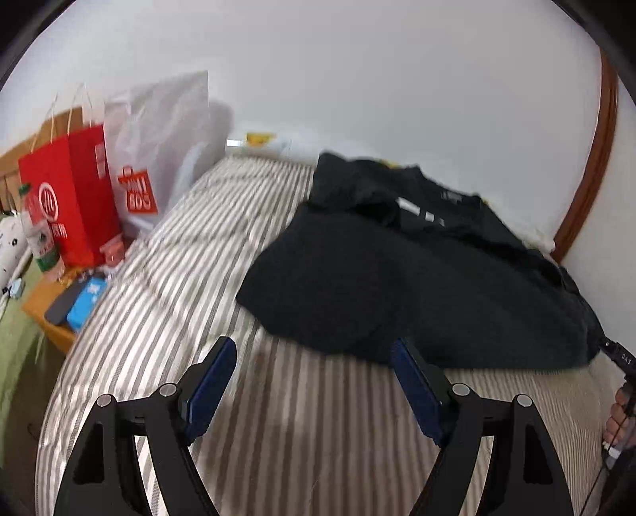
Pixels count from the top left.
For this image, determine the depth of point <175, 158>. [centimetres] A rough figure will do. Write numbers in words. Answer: Thirty-three centimetres.
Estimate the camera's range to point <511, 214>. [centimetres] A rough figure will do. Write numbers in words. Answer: Forty-six centimetres.
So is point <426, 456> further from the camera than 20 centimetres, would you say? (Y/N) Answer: N.
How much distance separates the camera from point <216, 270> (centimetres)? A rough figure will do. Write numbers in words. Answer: Nineteen centimetres.
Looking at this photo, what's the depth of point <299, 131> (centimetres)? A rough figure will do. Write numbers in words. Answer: Forty centimetres.
